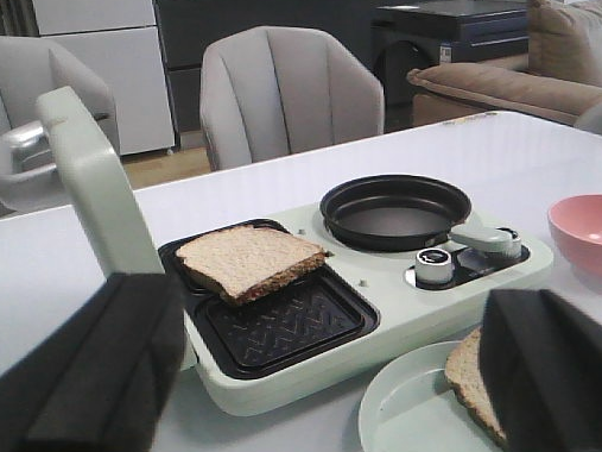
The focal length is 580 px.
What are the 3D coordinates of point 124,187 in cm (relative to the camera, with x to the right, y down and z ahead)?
(-9.8, -2.2, 33.0)

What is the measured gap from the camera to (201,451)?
45.2 cm

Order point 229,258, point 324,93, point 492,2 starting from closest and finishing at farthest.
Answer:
point 229,258 → point 324,93 → point 492,2

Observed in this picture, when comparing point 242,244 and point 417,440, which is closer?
point 417,440

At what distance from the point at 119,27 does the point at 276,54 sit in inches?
76.15

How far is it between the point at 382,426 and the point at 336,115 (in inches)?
44.90

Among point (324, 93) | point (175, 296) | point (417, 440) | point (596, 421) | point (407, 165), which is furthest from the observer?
point (324, 93)

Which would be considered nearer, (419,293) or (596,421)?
(596,421)

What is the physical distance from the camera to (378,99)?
4.765 feet

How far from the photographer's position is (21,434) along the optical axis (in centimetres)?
7.1

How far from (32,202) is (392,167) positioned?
2.194 feet

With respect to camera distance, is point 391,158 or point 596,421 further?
point 391,158

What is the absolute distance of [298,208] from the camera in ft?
2.255

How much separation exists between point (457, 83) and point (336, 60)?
1.825 ft

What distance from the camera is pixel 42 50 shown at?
1629 mm

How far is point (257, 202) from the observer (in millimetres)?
859

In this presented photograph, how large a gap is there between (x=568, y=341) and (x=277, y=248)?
19.20 inches

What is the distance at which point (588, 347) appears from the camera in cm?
8.4

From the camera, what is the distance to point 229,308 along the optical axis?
1.695ft

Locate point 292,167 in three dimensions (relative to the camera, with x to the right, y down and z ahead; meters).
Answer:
(-0.014, -0.100, 0.983)

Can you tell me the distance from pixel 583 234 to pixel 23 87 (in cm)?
149.5

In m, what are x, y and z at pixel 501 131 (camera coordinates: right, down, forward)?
(0.380, -0.178, 1.077)

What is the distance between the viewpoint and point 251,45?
1463 millimetres
